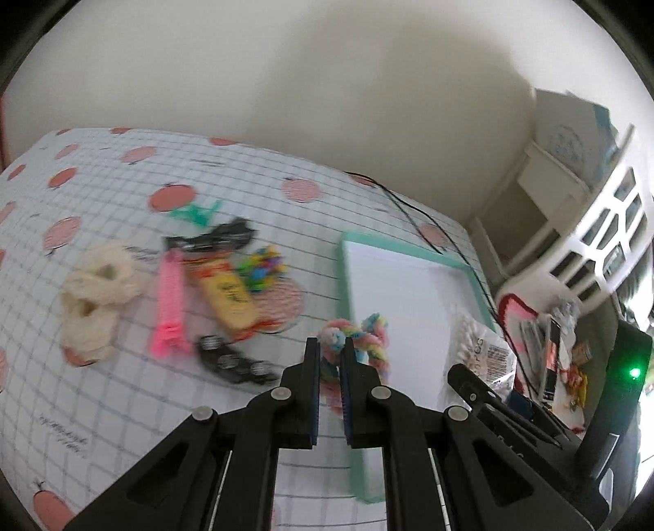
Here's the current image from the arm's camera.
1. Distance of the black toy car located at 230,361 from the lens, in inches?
7 in
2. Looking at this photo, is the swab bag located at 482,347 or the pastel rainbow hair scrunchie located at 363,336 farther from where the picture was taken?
The swab bag
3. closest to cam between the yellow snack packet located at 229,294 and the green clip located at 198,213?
The yellow snack packet
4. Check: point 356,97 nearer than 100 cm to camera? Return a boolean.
True
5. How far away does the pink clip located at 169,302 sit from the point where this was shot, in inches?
7 in
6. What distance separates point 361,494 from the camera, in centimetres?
14 cm
